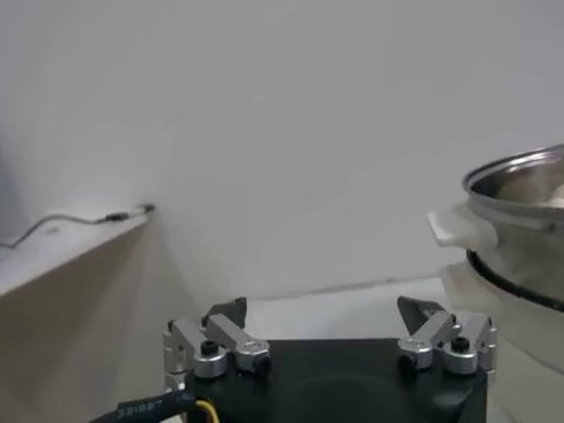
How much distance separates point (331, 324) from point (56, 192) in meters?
0.580

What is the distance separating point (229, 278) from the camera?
72.9 cm

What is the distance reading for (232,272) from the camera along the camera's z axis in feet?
2.380

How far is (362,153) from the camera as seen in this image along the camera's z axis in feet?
2.094

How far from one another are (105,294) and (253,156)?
0.420m

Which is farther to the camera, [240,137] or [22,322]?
[22,322]

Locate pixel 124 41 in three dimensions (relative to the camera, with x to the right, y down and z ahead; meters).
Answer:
(-0.271, -0.292, 0.667)

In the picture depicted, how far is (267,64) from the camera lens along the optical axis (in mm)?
634

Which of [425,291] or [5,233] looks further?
[5,233]

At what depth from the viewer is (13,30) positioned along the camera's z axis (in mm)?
699

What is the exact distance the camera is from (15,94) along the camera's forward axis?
72.5cm

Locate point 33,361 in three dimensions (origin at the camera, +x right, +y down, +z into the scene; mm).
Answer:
(-541, 328, 846)

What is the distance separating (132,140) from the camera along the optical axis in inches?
27.70

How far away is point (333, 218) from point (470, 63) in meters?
0.333

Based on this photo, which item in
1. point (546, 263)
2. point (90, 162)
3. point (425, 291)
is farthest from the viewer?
point (90, 162)

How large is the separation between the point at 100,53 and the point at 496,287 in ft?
2.331

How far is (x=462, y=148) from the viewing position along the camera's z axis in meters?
0.609

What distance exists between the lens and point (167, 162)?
2.300 feet

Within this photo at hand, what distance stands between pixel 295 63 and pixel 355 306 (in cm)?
41.3

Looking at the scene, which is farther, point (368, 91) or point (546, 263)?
point (368, 91)

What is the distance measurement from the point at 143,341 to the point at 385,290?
1.659 ft

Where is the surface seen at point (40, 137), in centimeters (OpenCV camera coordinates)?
(-45.4, -13.9, 73.4)

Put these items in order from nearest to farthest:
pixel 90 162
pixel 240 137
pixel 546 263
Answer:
pixel 546 263 < pixel 240 137 < pixel 90 162
